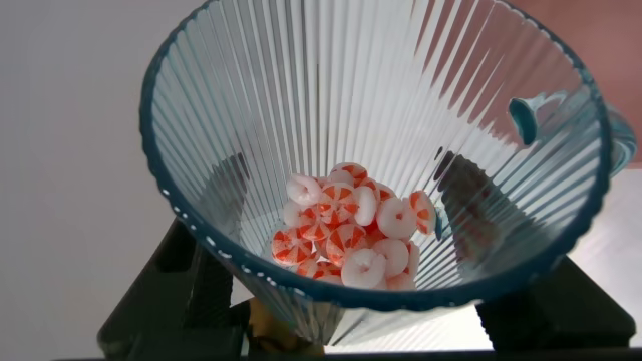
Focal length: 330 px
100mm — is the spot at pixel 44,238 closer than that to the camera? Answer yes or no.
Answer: No.
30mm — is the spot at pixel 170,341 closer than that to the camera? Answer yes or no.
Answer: No.
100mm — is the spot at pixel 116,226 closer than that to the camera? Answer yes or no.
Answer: No.
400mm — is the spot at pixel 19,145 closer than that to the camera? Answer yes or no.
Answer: Yes.
